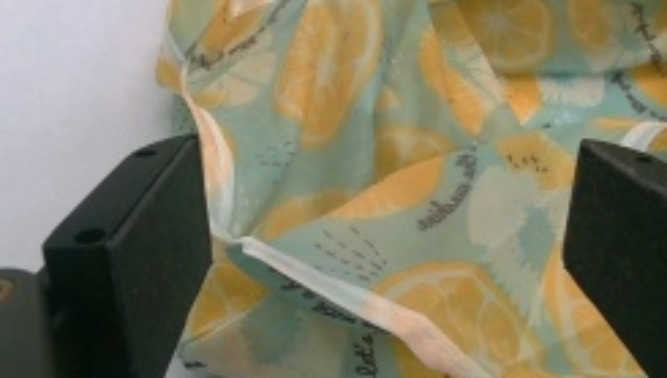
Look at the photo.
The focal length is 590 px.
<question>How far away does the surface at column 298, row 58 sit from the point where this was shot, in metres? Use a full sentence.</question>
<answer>The depth of the surface at column 298, row 58 is 0.175 metres.</answer>
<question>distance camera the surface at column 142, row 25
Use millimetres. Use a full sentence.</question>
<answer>In camera coordinates, the surface at column 142, row 25 has a depth of 232 millimetres.</answer>
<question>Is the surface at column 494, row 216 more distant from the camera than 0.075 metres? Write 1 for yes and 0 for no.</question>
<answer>1</answer>
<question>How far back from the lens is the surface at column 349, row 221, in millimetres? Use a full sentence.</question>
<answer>In this image, the depth of the surface at column 349, row 221 is roughly 143 millimetres.</answer>
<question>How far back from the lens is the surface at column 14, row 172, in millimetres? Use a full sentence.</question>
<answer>The surface at column 14, row 172 is at a depth of 192 millimetres.</answer>
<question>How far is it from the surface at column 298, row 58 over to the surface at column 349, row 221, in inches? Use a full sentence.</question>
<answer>The surface at column 298, row 58 and the surface at column 349, row 221 sit about 2.3 inches from each other.</answer>
